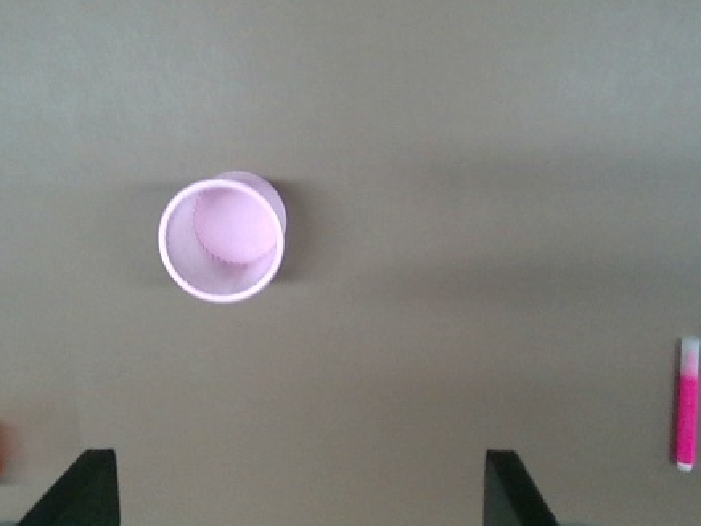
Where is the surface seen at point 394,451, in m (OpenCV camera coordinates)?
(0.042, 0.181, 0.602)

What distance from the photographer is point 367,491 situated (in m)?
0.611

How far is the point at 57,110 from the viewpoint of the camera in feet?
1.689

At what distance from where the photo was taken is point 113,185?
532 mm

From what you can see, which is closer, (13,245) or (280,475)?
(13,245)

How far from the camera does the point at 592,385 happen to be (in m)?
0.595

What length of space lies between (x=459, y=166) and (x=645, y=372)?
10.60 inches

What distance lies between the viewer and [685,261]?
570mm

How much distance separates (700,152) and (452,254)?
9.23 inches

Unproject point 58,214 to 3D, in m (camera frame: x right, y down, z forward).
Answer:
(-0.254, -0.042, 0.535)

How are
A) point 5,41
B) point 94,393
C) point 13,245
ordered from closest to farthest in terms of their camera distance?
point 5,41, point 13,245, point 94,393

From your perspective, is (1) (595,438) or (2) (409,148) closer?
(2) (409,148)

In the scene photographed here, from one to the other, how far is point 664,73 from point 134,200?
0.468 metres

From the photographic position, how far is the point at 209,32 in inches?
19.93

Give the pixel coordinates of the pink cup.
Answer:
[221, 237]

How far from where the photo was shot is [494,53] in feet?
1.706

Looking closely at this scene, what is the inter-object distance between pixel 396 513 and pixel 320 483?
82 mm

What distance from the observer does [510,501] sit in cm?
12.8
